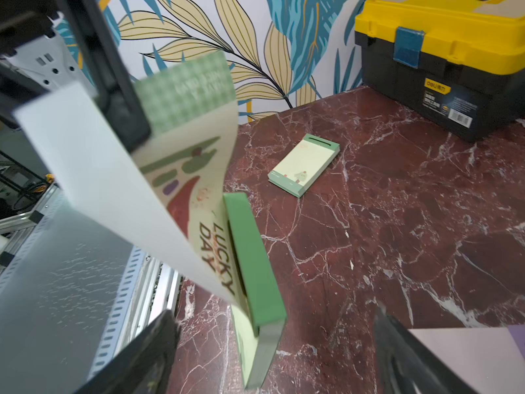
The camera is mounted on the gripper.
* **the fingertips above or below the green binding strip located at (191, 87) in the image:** below
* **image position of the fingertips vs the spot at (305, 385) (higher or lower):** higher
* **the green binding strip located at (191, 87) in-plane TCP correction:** 2.7cm left, 8.4cm up
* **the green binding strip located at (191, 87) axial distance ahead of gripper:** 1.4cm
